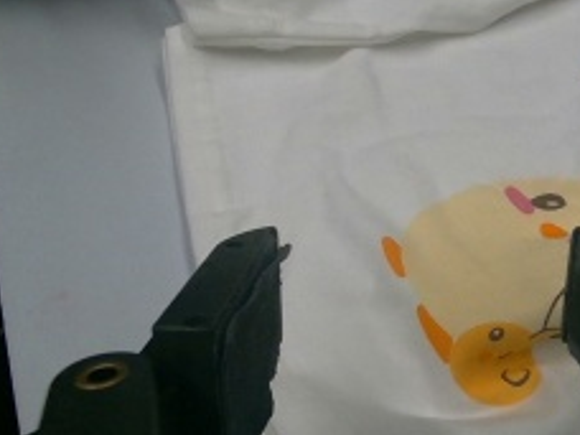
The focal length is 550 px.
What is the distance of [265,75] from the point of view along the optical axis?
0.262 m

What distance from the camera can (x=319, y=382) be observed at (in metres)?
0.158

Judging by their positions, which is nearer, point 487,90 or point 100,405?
point 100,405

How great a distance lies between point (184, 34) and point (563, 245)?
206mm

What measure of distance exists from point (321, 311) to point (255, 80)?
0.423ft

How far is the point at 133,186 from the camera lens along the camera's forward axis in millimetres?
226

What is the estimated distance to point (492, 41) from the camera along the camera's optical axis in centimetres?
25.7

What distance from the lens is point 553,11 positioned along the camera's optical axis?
0.265 metres

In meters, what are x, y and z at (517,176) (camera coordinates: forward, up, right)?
(0.200, 0.016, 0.086)

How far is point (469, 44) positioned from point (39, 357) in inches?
8.63

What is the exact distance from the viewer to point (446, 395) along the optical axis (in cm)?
15.0

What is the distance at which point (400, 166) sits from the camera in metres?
0.212

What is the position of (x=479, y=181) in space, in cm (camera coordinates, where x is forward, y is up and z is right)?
(20.1, 1.4, 7.1)

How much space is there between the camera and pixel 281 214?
205mm

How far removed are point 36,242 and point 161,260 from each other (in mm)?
50

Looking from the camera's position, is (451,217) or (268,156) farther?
(268,156)

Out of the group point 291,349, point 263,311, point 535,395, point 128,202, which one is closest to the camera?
point 263,311

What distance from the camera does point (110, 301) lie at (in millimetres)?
192

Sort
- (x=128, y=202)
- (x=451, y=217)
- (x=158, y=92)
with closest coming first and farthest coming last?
(x=451, y=217), (x=128, y=202), (x=158, y=92)

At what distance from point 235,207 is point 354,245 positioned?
1.91 inches

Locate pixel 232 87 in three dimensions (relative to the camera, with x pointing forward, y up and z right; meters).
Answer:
(0.258, 0.058, -0.025)

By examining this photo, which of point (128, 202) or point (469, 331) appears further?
point (128, 202)

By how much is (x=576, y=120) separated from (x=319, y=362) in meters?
0.146
